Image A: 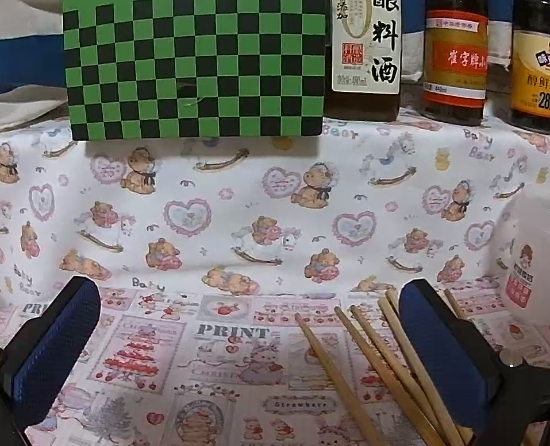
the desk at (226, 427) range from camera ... 18.1cm
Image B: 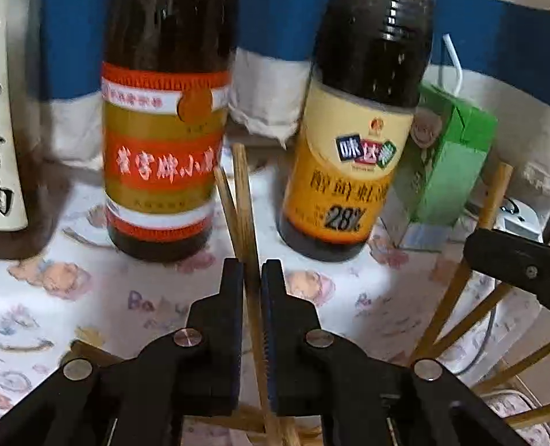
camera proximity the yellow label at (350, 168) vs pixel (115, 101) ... pixel (115, 101)
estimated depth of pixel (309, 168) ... 18.8cm
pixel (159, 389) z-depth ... 6.2cm
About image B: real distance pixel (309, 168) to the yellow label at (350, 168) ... 2.4cm
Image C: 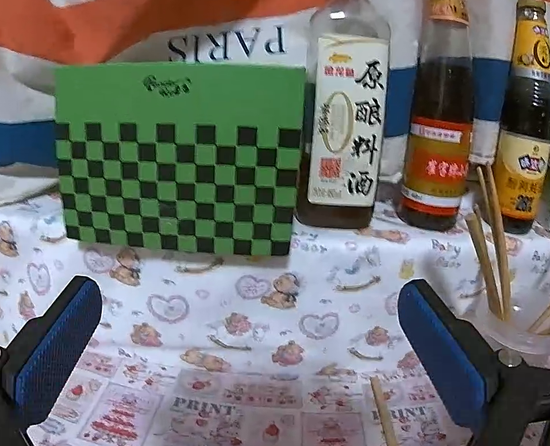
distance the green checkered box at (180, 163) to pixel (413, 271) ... 21.1cm
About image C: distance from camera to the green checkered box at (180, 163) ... 22.2cm
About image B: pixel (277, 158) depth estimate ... 26.8cm
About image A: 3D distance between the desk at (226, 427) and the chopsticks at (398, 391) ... 10.9cm
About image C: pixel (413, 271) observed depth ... 29.0cm
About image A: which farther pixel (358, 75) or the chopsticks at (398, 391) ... pixel (358, 75)
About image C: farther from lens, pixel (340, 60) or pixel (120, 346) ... pixel (120, 346)
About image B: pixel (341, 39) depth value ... 15.0cm
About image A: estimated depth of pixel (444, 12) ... 24.1cm
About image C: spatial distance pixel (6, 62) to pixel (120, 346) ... 29.0cm
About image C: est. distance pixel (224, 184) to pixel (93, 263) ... 14.2cm
